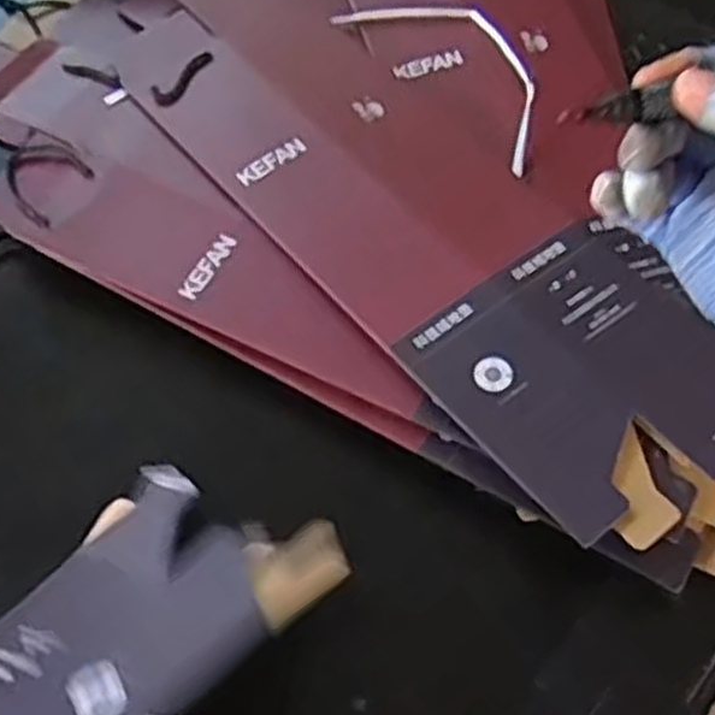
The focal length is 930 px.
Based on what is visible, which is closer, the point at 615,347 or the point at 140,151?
the point at 615,347

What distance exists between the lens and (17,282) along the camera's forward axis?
0.785 metres

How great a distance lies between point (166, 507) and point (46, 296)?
23.5 centimetres

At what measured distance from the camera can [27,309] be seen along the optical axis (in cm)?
77.0

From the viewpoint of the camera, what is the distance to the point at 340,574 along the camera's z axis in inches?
22.73

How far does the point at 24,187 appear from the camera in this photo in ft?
2.536

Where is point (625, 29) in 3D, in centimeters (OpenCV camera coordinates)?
(25.5, -31.1, 89.2)

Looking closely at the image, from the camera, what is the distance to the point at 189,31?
853mm

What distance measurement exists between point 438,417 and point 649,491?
153 millimetres

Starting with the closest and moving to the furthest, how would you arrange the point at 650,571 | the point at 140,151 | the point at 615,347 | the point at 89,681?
the point at 89,681, the point at 650,571, the point at 615,347, the point at 140,151

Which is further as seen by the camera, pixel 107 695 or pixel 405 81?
pixel 405 81

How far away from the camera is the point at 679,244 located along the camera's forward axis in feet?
1.353

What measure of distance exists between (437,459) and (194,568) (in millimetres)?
183

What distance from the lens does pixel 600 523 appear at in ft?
1.989

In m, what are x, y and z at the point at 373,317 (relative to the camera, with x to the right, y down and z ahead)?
(0.012, -0.030, 0.697)

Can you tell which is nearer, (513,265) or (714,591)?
(714,591)

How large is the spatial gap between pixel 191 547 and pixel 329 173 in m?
0.329

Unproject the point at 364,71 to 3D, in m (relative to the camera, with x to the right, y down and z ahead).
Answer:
(0.007, -0.249, 0.830)

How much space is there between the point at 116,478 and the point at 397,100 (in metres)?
0.394

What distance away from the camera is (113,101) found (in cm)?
81.8

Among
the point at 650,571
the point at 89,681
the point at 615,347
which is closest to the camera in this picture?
the point at 89,681

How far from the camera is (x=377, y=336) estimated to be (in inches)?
27.05

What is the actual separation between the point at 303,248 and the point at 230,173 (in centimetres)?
9.3
